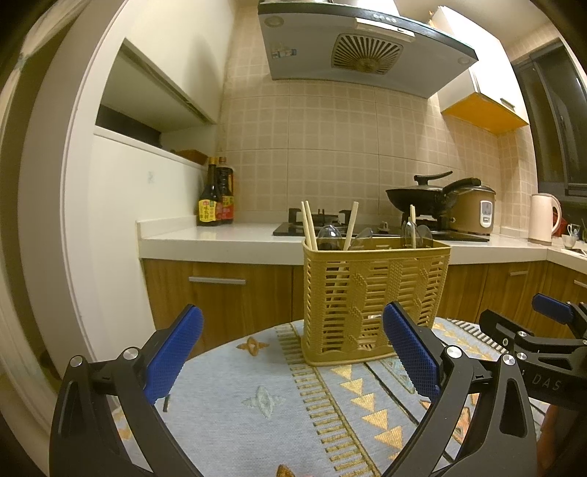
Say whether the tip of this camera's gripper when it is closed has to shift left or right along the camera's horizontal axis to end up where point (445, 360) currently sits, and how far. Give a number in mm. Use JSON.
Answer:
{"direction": "right", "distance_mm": 54}

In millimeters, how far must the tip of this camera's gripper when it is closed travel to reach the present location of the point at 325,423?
138

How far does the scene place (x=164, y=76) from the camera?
1.556 feet

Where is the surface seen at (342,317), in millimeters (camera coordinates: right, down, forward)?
(54, 81, 235)

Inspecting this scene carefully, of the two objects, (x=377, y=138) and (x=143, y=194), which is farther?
(x=377, y=138)

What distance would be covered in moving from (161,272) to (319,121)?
0.95 meters

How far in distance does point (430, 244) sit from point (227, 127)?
3.480 ft

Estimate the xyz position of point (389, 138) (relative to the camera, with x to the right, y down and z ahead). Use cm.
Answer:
(49.1, -53.7, 98.9)

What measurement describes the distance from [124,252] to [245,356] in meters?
0.40

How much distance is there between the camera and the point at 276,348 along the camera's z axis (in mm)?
283

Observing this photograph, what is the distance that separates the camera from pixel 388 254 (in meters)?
0.22

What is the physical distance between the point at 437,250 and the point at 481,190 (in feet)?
3.00

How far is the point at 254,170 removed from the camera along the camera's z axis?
3.371 ft

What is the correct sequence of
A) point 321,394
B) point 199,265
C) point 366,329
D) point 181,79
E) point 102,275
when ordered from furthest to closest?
point 181,79 → point 199,265 → point 102,275 → point 366,329 → point 321,394

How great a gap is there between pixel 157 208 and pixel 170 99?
1.489 ft

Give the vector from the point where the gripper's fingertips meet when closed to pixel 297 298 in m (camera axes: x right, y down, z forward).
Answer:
(0.010, 0.090, 0.376)

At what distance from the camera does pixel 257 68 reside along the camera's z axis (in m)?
0.94

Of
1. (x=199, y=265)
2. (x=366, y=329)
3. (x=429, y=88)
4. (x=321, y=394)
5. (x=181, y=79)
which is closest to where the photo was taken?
(x=321, y=394)

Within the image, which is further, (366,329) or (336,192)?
(336,192)

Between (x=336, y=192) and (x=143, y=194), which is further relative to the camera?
(x=336, y=192)

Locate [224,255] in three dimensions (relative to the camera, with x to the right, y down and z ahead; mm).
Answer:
(-151, 26, 483)

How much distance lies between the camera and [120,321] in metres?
0.39

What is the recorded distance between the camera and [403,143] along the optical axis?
990 millimetres

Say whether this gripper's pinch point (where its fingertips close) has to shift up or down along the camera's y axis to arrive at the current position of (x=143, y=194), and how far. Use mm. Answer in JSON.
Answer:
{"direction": "up", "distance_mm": 167}

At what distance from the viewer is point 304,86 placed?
95.3 centimetres

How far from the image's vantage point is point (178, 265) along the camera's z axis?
497 mm

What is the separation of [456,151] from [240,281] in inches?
52.50
